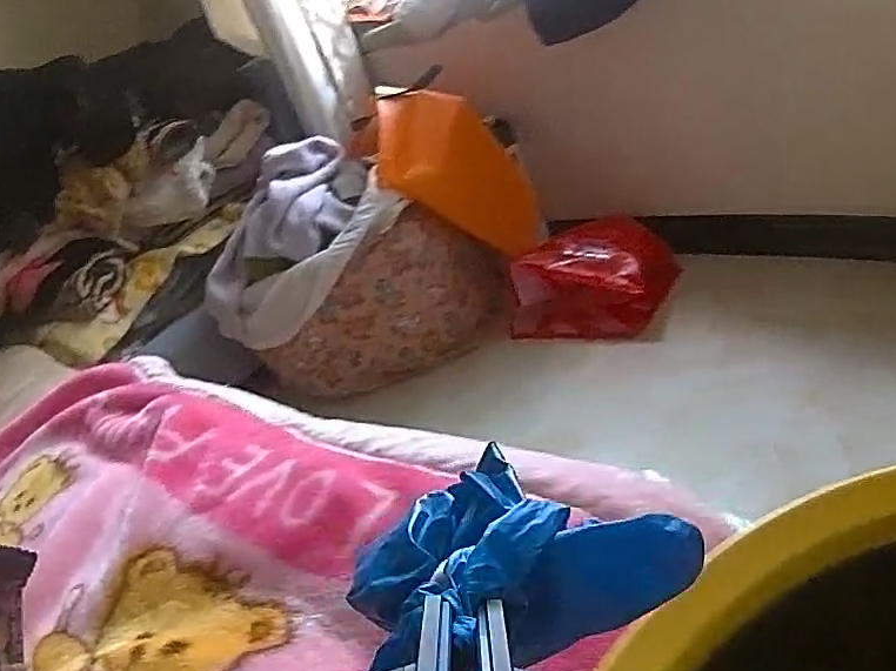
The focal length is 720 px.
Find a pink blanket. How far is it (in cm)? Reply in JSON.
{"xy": [195, 522], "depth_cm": 41.8}
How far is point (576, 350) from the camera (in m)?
1.418
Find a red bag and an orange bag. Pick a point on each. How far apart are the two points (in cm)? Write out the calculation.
Red bag: at (600, 277), depth ≈ 139.1 cm
Orange bag: at (438, 151), depth ≈ 139.6 cm
Offset across the image ≈ 42.1 cm
Depth offset = 139.6 − 139.1 = 0.5 cm
Straight-line distance = √(offset across the image² + depth offset²) = √(42.1² + 0.5²) = 42.1 cm
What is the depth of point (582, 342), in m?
1.427
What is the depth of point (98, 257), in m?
1.566
